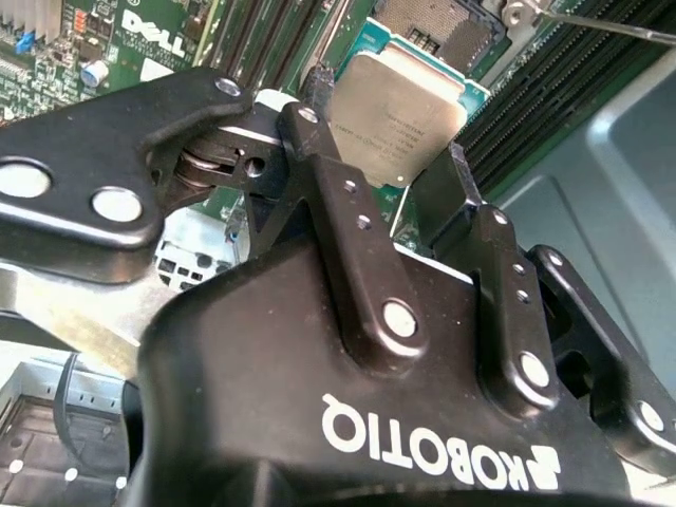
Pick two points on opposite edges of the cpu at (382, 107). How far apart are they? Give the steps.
True span ≈ 4.0 cm
Edge pixels: (337, 80), (444, 146)
Apparent span = √((444 - 337)² + (146 - 80)²) = 126 px
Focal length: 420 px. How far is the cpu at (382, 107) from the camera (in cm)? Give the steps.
Depth = focal length × true span / apparent span = 420 × 4.0 / 126 = 13.3 cm
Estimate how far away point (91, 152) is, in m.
0.06
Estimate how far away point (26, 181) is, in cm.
5.4
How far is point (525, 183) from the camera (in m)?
0.22
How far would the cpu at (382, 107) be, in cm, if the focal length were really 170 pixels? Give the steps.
Depth = focal length × true span / apparent span = 170 × 4.0 / 126 = 5.4 cm
